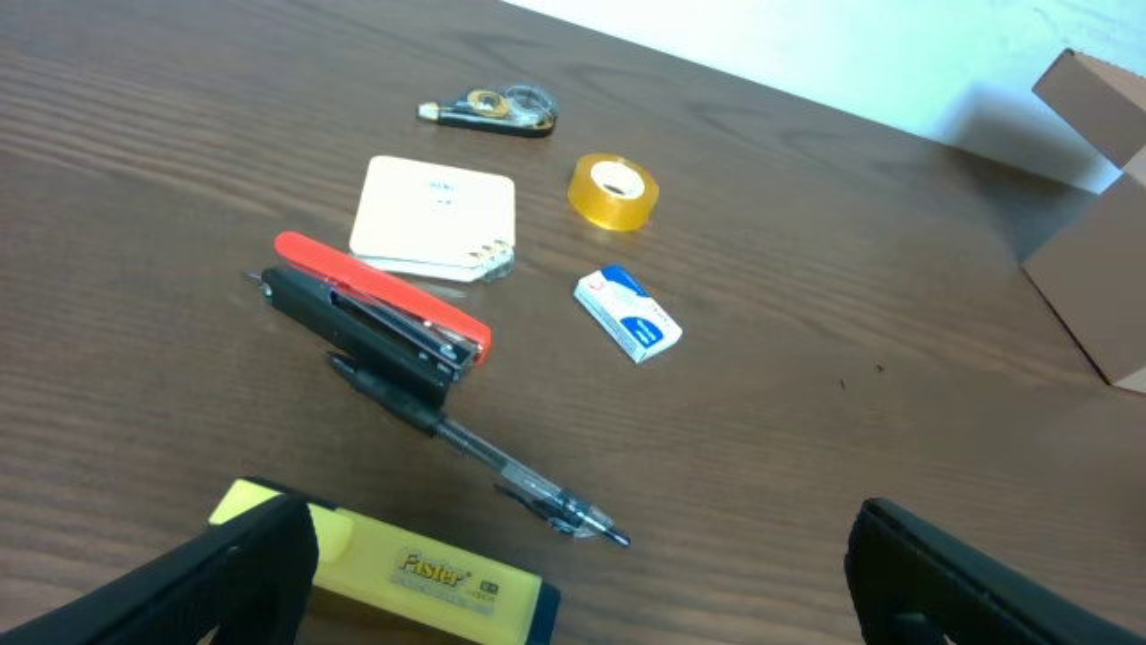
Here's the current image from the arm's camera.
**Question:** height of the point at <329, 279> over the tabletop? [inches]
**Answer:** It's 0.7 in up.

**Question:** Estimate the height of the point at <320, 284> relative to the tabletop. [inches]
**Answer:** It's 0.7 in up.

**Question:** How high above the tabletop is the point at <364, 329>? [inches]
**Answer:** Its height is 0.7 in.

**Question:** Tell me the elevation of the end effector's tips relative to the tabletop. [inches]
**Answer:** I'd estimate 5.0 in.

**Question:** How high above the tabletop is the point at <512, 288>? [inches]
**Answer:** It's 0.0 in up.

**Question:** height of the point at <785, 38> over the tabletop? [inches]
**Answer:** It's 1.8 in up.

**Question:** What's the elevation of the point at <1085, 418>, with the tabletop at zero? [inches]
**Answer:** It's 0.0 in up.

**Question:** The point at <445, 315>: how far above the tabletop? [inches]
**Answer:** It's 0.8 in up.

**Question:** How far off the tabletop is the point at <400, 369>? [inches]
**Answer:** Its height is 0.7 in.

